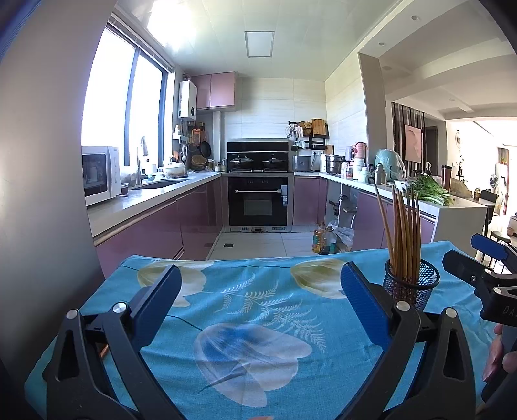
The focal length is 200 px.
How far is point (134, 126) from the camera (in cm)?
151.1
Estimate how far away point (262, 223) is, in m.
2.57
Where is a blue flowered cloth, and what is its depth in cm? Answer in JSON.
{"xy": [268, 339], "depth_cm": 22.5}
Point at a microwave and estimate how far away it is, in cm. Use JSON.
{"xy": [101, 166], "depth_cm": 63.1}
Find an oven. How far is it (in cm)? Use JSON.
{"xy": [259, 200], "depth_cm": 249.6}
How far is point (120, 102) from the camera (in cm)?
119.2
